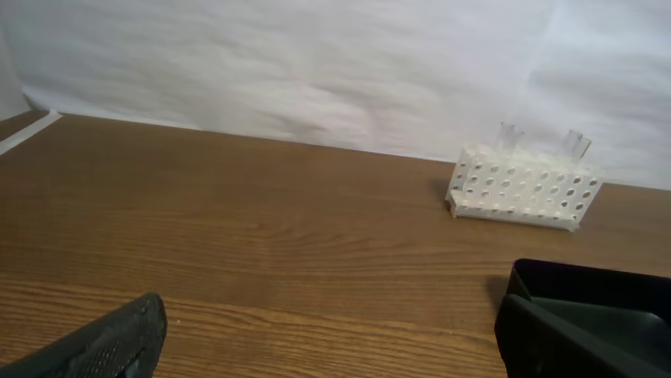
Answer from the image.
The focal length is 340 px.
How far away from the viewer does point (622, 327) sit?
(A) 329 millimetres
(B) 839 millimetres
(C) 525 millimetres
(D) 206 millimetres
A
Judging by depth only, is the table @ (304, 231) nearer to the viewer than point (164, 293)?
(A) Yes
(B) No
B
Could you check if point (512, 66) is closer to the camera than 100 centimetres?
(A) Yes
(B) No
A
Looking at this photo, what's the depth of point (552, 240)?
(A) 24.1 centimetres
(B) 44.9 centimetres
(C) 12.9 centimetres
B
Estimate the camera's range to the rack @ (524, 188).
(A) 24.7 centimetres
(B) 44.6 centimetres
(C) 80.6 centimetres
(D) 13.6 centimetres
B
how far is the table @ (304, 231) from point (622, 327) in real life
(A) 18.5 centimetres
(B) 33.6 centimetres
B
